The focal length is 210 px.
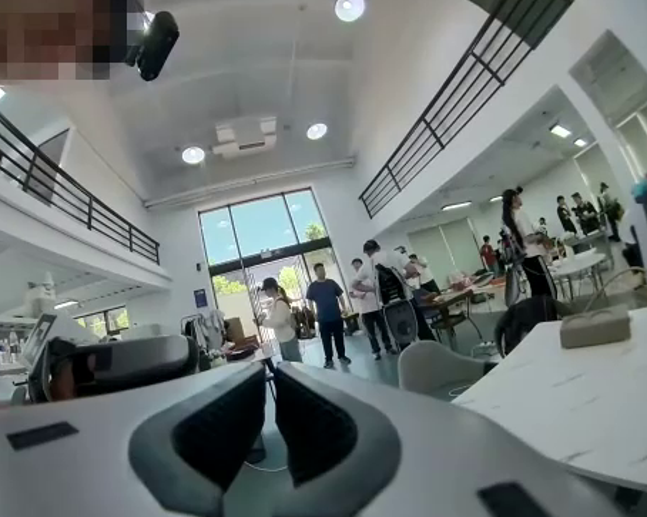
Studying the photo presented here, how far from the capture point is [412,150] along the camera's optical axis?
157.47 inches

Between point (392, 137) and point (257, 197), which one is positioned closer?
point (392, 137)

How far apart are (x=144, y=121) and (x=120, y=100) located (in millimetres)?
662

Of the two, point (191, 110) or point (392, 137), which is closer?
point (191, 110)

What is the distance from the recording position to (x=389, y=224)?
5214mm

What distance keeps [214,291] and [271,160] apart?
371.9cm

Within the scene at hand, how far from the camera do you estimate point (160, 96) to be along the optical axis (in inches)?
105.24

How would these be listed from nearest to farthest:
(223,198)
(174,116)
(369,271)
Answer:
(369,271) < (174,116) < (223,198)

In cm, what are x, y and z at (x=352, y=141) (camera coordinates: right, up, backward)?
(90.8, 324.4, -571.7)

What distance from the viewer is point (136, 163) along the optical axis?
11.676ft

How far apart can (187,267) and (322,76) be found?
5.298m

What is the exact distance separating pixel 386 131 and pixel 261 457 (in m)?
5.678

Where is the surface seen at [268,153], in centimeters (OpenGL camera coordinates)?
(-132.5, 273.7, -509.5)

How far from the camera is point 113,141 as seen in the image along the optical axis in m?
2.765

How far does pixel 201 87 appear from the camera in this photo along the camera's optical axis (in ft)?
9.753

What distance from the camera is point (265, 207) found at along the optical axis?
5557 millimetres

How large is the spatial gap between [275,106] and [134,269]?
4515 mm

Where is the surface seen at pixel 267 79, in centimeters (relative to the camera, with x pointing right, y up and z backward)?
(-92.9, 354.1, -341.2)

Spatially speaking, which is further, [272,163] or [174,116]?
[272,163]

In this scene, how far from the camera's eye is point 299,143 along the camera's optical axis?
522.1 cm

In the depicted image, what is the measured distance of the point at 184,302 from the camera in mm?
4241

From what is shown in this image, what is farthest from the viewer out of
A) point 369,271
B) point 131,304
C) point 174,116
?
point 131,304

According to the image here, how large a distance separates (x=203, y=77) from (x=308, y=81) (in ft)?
6.965
